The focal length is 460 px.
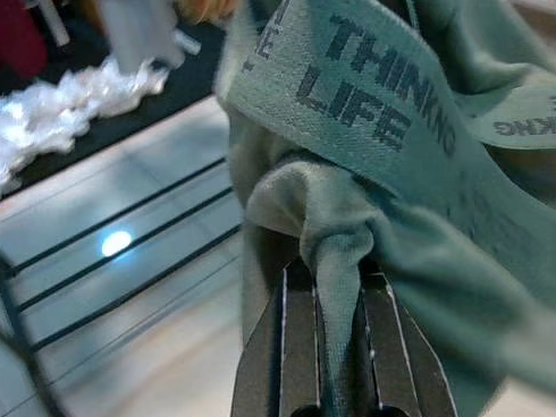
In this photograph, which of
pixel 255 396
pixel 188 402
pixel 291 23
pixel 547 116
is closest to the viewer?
pixel 255 396

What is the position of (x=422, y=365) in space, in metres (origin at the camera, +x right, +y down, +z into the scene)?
(0.023, 0.025, 0.071)

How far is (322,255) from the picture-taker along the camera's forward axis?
8.5 centimetres

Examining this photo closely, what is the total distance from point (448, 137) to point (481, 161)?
2.4cm

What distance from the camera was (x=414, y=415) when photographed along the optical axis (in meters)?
0.064

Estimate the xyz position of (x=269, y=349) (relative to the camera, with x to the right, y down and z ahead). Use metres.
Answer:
(-0.001, 0.023, 0.074)

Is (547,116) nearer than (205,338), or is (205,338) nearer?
(547,116)

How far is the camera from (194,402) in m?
0.846

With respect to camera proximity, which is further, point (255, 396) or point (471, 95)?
point (471, 95)

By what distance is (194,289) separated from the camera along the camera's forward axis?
993 millimetres

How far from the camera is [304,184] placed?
91mm

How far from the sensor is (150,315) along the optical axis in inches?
37.62

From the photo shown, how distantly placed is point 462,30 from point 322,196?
10.1 cm

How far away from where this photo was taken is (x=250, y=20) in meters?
0.109

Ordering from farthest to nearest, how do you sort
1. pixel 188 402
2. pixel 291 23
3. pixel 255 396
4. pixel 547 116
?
pixel 188 402
pixel 547 116
pixel 291 23
pixel 255 396

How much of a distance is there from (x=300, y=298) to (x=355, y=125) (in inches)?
1.56

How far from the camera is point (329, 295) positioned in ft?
0.261

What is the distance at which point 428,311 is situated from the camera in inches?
4.03

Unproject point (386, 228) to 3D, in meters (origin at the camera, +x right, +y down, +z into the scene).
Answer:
(0.023, 0.004, 0.097)

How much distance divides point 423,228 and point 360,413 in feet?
0.160

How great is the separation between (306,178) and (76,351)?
955 mm

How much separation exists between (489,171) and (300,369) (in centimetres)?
9.9

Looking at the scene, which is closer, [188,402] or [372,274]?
[372,274]
